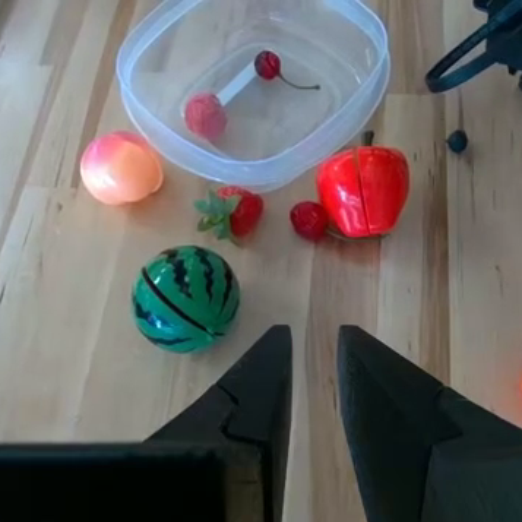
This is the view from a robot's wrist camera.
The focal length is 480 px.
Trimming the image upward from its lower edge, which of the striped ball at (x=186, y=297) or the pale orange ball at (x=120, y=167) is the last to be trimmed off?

the pale orange ball

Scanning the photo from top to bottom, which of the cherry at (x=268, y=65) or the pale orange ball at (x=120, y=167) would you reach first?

the cherry

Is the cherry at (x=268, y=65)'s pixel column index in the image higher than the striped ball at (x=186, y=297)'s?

yes

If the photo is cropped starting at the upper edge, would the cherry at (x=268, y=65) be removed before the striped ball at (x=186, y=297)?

yes

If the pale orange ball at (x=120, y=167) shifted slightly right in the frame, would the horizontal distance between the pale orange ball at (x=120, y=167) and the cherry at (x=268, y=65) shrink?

yes

